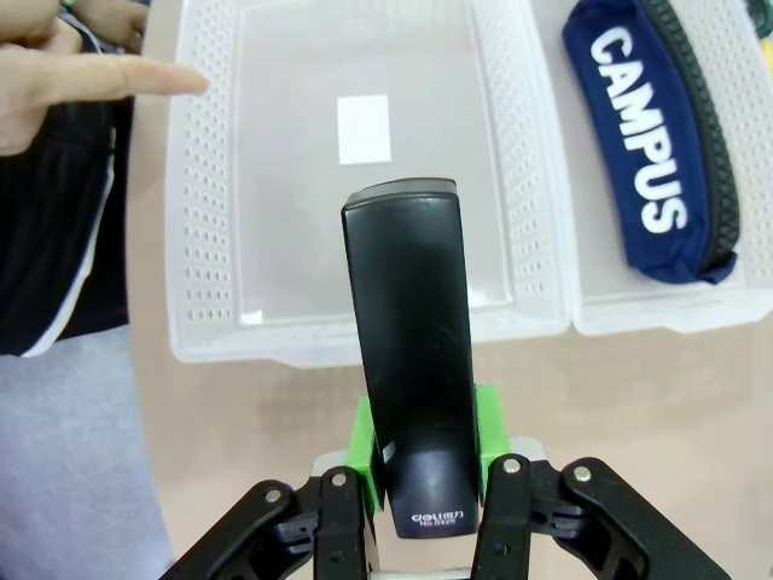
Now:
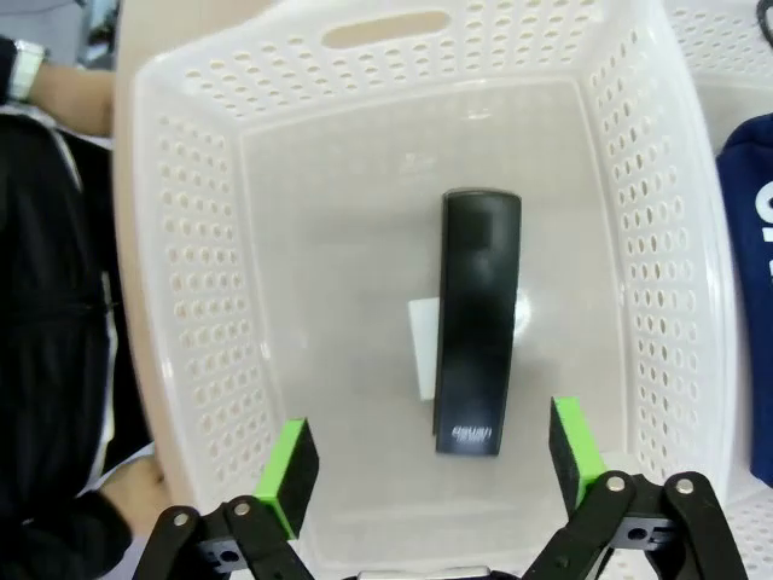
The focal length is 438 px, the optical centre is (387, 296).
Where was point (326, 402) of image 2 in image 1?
[276, 173]
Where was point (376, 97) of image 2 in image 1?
out of view
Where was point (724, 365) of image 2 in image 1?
[543, 92]
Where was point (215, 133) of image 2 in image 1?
[228, 4]
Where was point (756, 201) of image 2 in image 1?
[592, 50]
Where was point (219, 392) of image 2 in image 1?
[205, 134]
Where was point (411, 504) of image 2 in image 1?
[333, 255]
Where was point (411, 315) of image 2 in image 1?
[341, 112]
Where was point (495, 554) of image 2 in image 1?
hidden
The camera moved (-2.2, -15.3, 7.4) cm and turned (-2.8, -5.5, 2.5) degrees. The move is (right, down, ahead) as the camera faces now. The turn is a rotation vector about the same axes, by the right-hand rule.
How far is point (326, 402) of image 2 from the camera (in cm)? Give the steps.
In image 1: (276, 173)
Lens distortion: small
Corrected for the turn = (276, 173) rotated by (2.8, 5.5, -2.5) degrees = (313, 156)
Disparity in y = 156 - 402 = -246 px
Pixels from centre = 156 - 296 = -140 px
Depth = (focal length * move down - pixels from centre * move ahead) / disparity = (438 * (-15.3) - (-140) * 7.4) / (-246) = (-6701.4 - (-1036)) / (-246) = -5665.4 / (-246) = 23.0 cm
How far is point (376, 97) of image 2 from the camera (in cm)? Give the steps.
In image 1: out of view, so can't triangulate
Depth ≈ 20.6 cm
